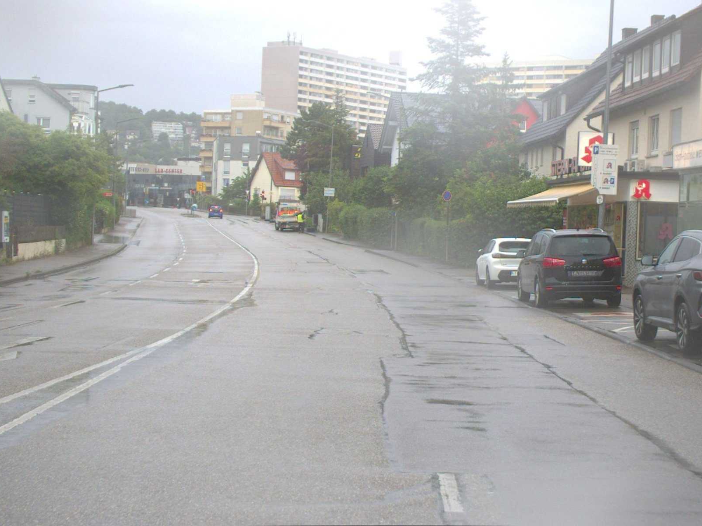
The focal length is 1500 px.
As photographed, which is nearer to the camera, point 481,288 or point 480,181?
point 481,288

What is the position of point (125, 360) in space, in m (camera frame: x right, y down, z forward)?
(-2.67, 1.14, 17.85)

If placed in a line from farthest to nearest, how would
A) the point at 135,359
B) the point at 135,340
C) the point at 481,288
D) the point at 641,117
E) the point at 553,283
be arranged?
the point at 641,117
the point at 481,288
the point at 553,283
the point at 135,340
the point at 135,359

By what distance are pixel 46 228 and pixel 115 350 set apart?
39284 millimetres

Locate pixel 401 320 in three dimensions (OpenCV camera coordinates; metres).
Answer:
(0.90, 1.02, 26.85)

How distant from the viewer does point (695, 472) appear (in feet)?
33.3

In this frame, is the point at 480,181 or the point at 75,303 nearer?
the point at 75,303

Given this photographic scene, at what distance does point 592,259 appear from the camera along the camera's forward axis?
32360mm

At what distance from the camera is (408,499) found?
29.5ft

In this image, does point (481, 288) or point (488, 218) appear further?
point (488, 218)

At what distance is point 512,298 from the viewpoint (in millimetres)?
35792

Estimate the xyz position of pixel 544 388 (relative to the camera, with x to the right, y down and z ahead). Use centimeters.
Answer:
(197, 127, 1529)

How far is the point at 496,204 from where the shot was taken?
60.0 metres

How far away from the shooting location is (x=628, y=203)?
4588cm

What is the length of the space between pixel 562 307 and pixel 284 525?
80.8 ft

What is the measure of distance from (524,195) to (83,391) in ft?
153

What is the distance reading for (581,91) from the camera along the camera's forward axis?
223ft

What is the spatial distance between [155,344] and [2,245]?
2925 cm

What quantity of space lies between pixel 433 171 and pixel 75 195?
63.6 feet

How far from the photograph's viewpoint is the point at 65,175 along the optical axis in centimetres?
6732

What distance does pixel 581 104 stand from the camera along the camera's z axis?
6808cm

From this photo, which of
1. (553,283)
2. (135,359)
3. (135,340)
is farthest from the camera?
(553,283)

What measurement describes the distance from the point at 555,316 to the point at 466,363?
35.0 feet
